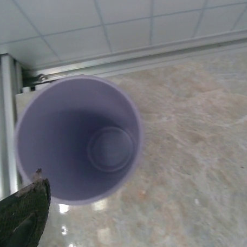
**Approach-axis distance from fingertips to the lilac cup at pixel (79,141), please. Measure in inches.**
5.2 inches

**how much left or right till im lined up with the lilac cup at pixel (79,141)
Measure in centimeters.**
8.0 centimeters to the left

